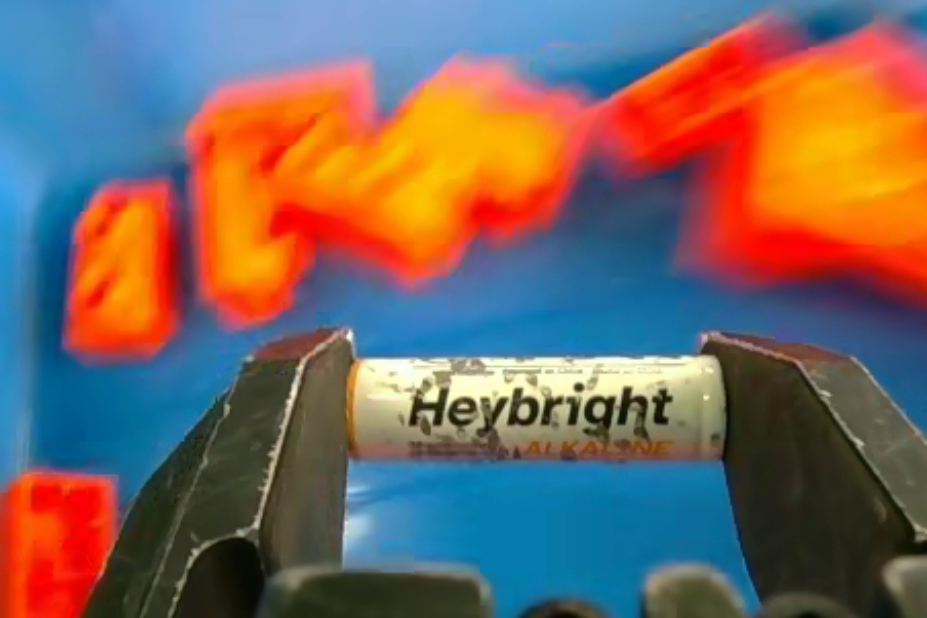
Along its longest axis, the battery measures 1.8 inches.
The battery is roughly 0.5 inches across.
